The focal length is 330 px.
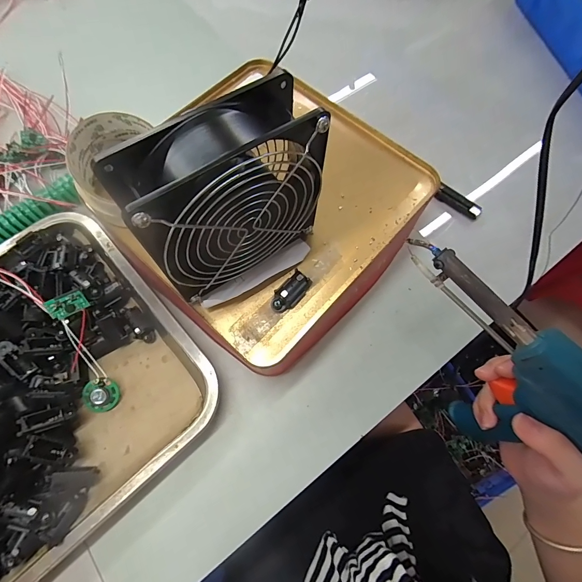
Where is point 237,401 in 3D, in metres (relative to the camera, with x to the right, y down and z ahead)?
(-0.047, 0.097, 0.294)

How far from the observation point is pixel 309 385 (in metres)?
0.299

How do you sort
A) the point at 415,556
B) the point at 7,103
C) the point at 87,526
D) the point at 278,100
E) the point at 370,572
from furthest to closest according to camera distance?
the point at 7,103
the point at 415,556
the point at 370,572
the point at 87,526
the point at 278,100

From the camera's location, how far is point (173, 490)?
268 mm

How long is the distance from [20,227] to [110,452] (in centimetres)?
23.6

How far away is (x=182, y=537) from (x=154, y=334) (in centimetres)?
16.4

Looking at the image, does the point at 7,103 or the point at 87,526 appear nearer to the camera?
the point at 87,526

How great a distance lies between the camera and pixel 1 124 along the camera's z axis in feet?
1.280

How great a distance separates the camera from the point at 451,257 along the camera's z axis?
22.8cm

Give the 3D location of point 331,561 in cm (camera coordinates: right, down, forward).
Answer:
(4.3, 28.8, 35.6)

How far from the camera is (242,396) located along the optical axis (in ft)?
0.969

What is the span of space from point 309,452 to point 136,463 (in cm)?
14.2

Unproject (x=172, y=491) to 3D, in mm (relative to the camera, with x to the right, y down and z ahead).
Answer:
(-95, 161, 268)

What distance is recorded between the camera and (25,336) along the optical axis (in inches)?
11.00

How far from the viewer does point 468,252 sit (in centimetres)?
36.9

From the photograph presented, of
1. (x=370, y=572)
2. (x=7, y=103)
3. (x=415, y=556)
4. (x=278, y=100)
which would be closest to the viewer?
(x=278, y=100)

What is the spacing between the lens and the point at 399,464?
1.365ft

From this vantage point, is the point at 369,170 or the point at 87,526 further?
the point at 369,170

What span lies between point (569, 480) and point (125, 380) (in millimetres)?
345

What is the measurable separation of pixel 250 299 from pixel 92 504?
19.6 centimetres

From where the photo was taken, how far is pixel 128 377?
298 mm

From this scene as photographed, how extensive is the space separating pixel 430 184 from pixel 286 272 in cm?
15.4

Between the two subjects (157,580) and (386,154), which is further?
(386,154)
